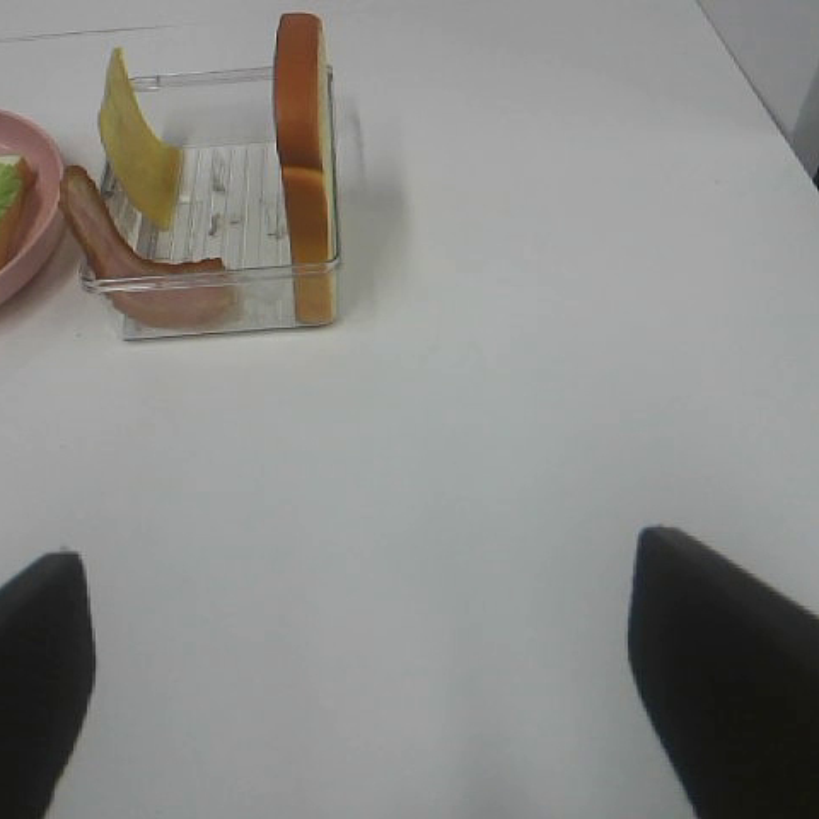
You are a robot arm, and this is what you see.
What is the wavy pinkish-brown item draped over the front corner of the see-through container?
It looks like a strip of bacon, possibly a toy one.
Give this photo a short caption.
Sandwich ingredients in a clear bin
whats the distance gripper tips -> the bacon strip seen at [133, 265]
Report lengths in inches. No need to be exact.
Around 13 inches
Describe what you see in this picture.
A white table holds a clear container with bread, bacon and a yellow slice that looks like cheese, next to part of a pink dish with more food, while two dark gripper fingers show at the lower edges.
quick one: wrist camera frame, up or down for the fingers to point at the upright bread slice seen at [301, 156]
Up
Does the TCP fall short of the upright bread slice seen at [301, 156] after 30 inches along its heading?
No
